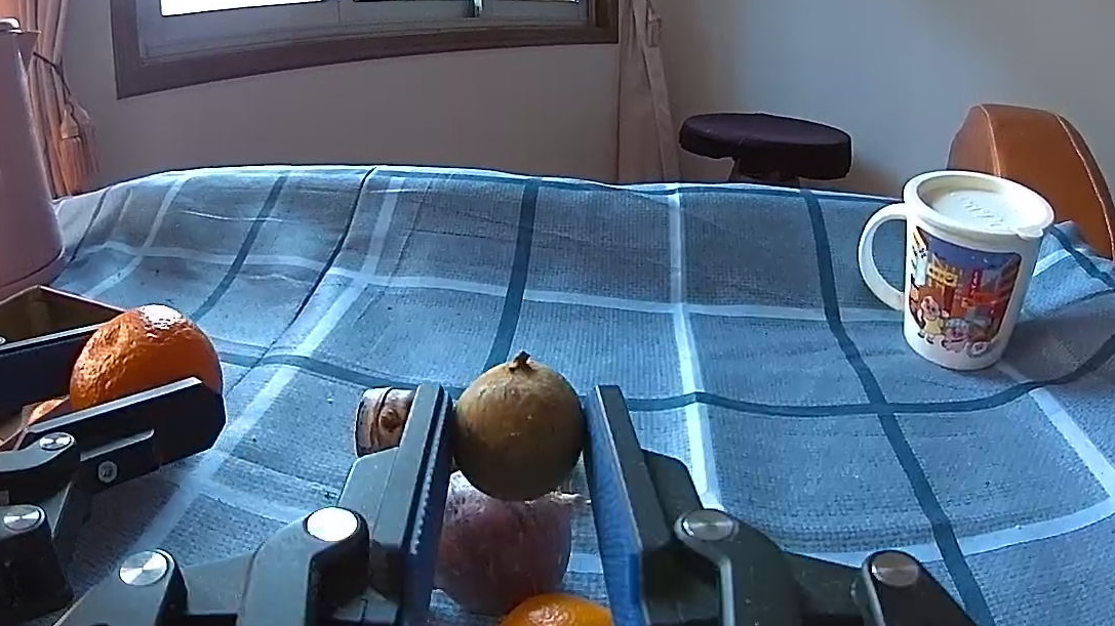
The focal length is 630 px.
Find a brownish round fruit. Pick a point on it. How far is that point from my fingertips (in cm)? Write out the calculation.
Where the fingertips would meet: pixel (516, 414), depth: about 12.9 cm
Brownish round fruit: pixel (518, 420), depth: about 10.9 cm
Forward = object depth - fingertip depth = 10.9 - 12.9 = -2.0 cm
Right of the fingertips: about 0.0 cm
Down from the fingertips: about -0.4 cm
Total distance = sqrt(forward^2 + right^2 + down^2) = sqrt((-2.0)^2 + 0.0^2 + (-0.4)^2) = 2.0 cm
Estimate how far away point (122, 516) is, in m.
0.20
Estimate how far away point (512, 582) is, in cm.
16.0
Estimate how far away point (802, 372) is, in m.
0.32
